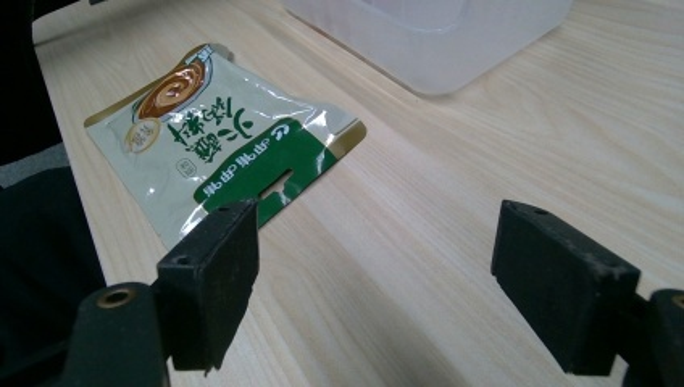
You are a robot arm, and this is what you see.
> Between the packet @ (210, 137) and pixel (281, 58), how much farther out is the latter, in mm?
58 mm
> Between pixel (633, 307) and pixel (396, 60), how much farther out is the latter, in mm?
154 mm
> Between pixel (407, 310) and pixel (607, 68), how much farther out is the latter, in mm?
66 mm
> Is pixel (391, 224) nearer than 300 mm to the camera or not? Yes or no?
yes
